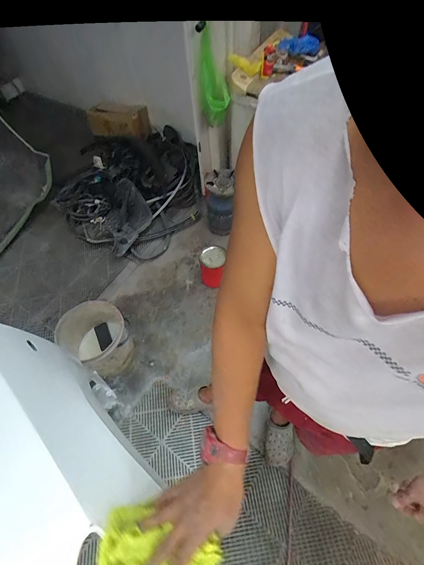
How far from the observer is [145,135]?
2.474 metres

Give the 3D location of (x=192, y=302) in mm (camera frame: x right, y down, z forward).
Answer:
(-112, 117, 1702)

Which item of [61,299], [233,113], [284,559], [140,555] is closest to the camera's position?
[140,555]

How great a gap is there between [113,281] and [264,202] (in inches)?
64.21

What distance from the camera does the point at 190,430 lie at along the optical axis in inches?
52.42

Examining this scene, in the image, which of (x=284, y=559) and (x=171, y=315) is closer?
(x=284, y=559)

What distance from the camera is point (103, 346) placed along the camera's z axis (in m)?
1.444

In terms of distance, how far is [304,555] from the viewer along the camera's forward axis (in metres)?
1.102

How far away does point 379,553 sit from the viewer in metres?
1.100

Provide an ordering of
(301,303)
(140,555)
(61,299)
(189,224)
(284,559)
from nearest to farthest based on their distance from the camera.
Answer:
1. (301,303)
2. (140,555)
3. (284,559)
4. (61,299)
5. (189,224)

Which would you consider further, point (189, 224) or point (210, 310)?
point (189, 224)

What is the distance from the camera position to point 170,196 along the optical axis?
2.069 m

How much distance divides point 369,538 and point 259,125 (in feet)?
4.982

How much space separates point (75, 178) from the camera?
2.241 m

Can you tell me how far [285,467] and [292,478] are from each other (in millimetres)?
46

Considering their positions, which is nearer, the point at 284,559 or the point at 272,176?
the point at 272,176

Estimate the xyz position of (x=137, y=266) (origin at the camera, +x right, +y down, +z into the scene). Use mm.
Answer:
(-466, -100, 1845)

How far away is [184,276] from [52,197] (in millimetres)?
1187

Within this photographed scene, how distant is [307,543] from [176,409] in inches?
27.61

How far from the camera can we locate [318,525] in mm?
1146

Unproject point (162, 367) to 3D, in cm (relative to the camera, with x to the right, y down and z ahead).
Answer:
(-25.3, 44.0, 151.6)

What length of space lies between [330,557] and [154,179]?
2251 mm

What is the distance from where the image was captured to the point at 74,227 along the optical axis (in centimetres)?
198.6
